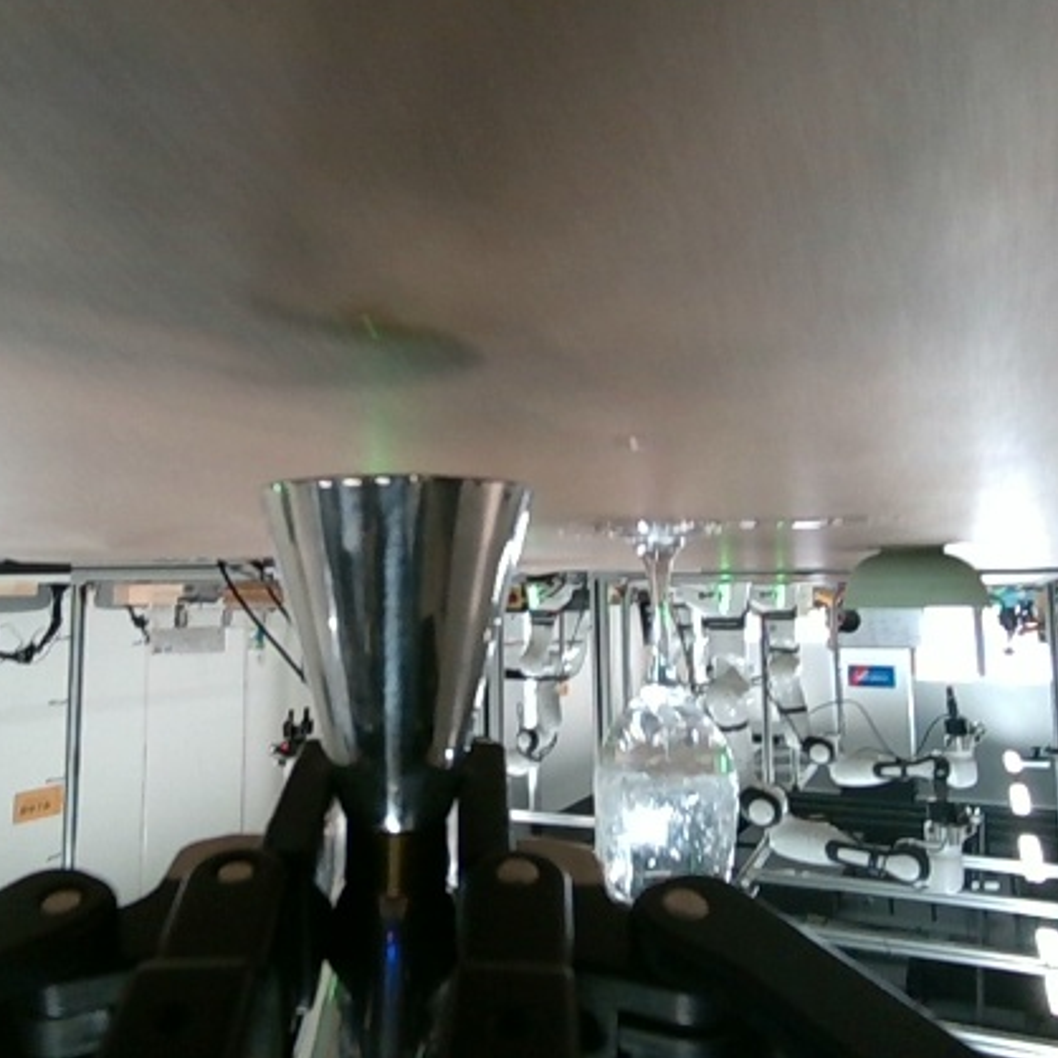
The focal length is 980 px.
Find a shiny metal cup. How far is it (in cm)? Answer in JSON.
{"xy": [393, 560], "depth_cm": 12.8}
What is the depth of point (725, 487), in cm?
32.6
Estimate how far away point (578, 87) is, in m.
0.066
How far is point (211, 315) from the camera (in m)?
0.118
